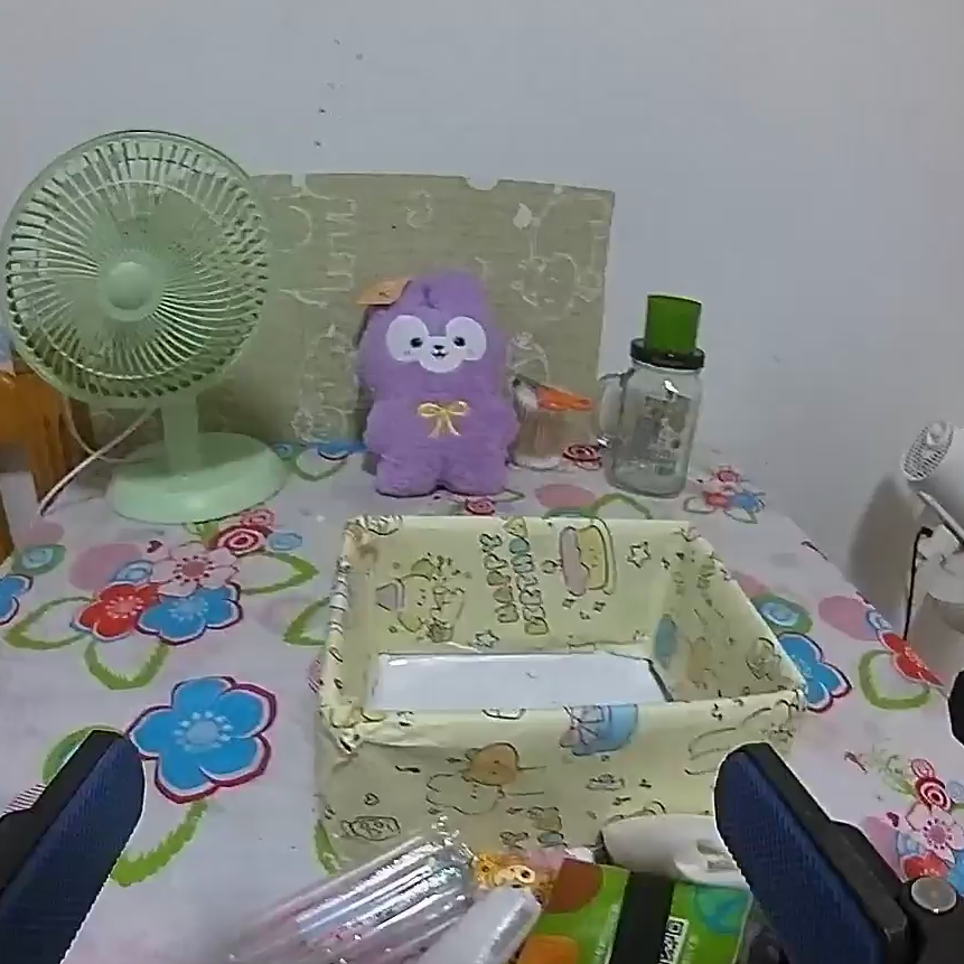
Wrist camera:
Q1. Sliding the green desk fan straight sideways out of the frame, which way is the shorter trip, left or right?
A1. left

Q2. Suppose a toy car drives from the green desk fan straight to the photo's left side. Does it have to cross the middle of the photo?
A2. no

